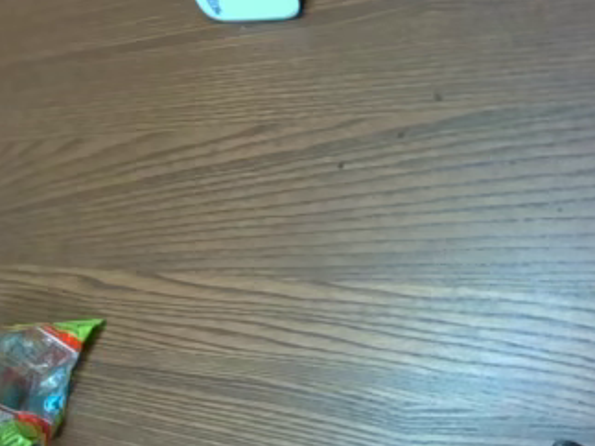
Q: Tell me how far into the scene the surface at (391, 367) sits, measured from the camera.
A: 37.8 cm
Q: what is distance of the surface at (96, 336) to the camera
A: 45.9 cm
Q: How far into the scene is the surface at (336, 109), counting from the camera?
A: 44.6 cm
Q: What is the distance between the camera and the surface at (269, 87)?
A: 47.2 cm
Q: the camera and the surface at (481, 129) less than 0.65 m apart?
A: yes
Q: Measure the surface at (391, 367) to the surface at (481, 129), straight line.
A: 16.6 cm
